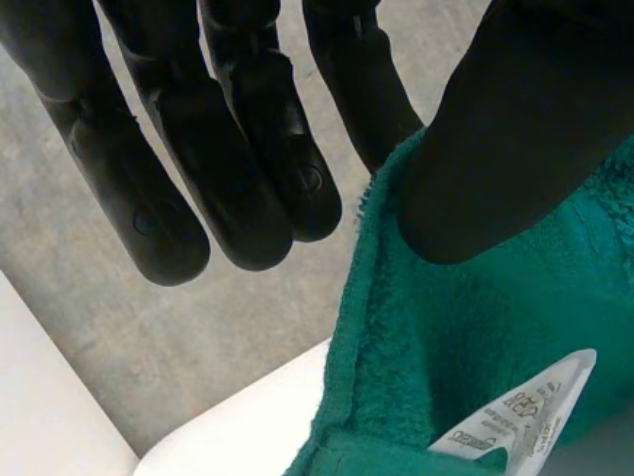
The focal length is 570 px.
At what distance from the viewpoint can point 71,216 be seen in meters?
0.62

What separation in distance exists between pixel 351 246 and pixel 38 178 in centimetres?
34.5

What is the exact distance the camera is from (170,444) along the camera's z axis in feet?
2.02

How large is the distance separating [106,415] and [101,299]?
132 millimetres

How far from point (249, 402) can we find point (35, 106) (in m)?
0.38

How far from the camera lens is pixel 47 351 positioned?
0.60 m

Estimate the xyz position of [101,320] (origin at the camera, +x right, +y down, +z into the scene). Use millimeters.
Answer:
(-243, 94, 638)

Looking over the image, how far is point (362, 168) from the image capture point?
2.082 ft

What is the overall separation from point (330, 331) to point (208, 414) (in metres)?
0.17

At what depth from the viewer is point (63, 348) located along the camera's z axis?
0.64 m

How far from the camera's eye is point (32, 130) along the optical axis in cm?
60.9

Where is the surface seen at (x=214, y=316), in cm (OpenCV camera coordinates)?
(-11.6, 9.0, 64.4)

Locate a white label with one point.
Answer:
(524, 424)

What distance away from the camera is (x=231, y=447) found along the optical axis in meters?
0.53

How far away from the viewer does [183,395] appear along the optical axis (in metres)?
0.65
